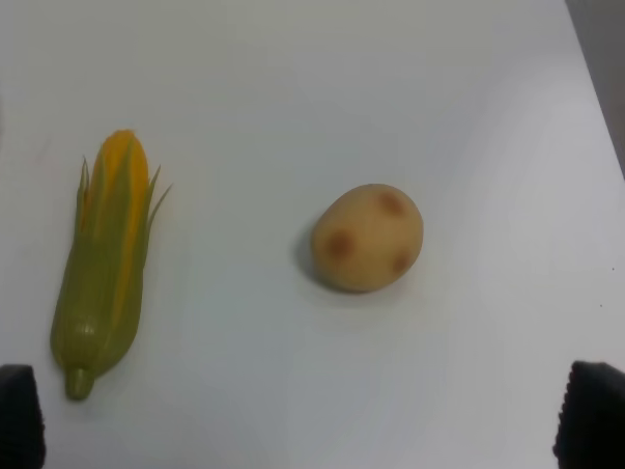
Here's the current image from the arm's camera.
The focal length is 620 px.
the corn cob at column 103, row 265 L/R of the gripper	left
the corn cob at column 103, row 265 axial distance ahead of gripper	0.249 metres
